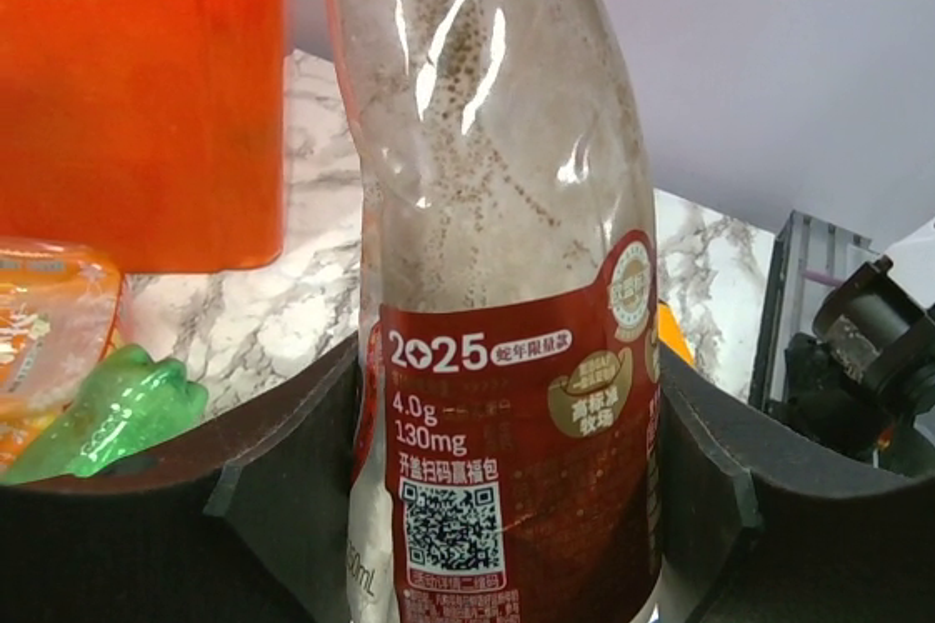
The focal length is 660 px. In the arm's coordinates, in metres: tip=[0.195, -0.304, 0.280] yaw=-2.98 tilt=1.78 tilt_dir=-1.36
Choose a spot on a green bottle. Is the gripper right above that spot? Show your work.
Green bottle: pixel (135, 403)
Where the gripper would land: (509, 345)
Gap right in the picture ~ -0.170 m
Gap up in the picture ~ 0.120 m (measured in the arm's xy plane; from this camera angle, the point appears below the landing spot)
Picture right, in the arm's axes = (cos(yaw), sin(yaw)) = (cos(-2.98), sin(-2.98)) = (-0.987, -0.161)
Picture up, in the arm's axes = (-sin(yaw), cos(yaw)) = (0.161, -0.987)
Move = gap right * picture right + gap up * picture up = -0.170 * (-0.987, -0.161) + 0.120 * (0.161, -0.987) = (0.187, -0.091) m
New position = tip + move = (0.195, -0.304) + (0.187, -0.091) = (0.382, -0.395) m
Distance to move = sqrt(0.187**2 + (-0.091)**2) = 0.208 m
Lined up (within 0.02 m)? 0.208 >= 0.02, so no
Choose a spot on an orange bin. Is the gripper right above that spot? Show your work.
Orange bin: pixel (142, 42)
Where the gripper would land: (509, 345)
Gap right in the picture ~ -0.215 m
Gap up in the picture ~ 0.268 m
Picture right, in the arm's axes = (cos(yaw), sin(yaw)) = (cos(-2.98), sin(-2.98)) = (-0.987, -0.161)
Picture up, in the arm's axes = (-sin(yaw), cos(yaw)) = (0.161, -0.987)
Move = gap right * picture right + gap up * picture up = -0.215 * (-0.987, -0.161) + 0.268 * (0.161, -0.987) = (0.255, -0.230) m
New position = tip + move = (0.195, -0.304) + (0.255, -0.230) = (0.450, -0.534) m
Distance to move = sqrt(0.255**2 + (-0.230)**2) = 0.343 m
Lined up (within 0.02 m)? 0.343 >= 0.02, so no
